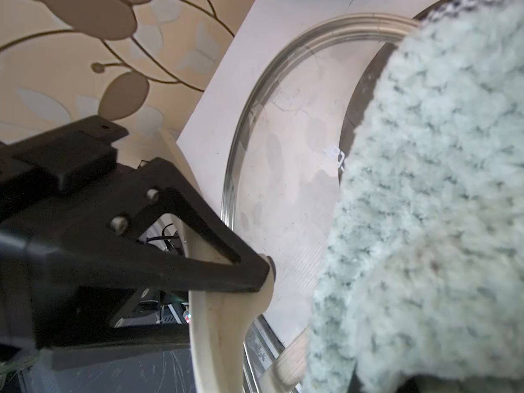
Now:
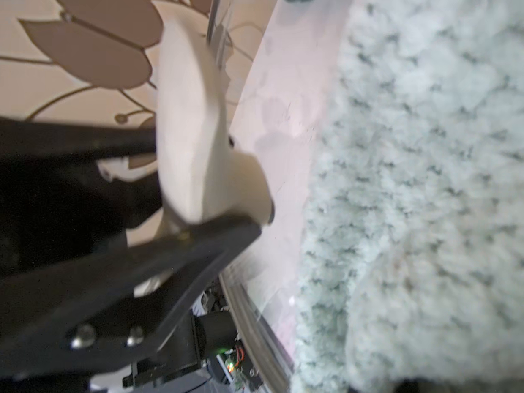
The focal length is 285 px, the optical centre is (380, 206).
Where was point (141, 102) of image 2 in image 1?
[120, 56]
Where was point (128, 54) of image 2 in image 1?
[116, 7]
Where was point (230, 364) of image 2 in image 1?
[188, 316]
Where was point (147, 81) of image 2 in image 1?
[131, 36]
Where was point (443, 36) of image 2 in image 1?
moved
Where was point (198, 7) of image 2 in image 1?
out of view
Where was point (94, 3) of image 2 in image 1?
out of view
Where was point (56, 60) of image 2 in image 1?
out of view
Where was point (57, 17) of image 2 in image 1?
out of view
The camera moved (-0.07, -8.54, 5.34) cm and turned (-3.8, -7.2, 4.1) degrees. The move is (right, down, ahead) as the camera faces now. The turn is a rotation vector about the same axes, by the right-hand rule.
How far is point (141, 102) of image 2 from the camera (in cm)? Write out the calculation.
Same point in image 1: (120, 56)
Lens distortion: small, but non-square pixels can throw off triangulation
Depth ≈ 48.6 cm
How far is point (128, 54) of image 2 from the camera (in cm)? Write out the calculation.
Same point in image 1: (116, 7)
Lens distortion: small, but non-square pixels can throw off triangulation
Depth ≈ 44.2 cm
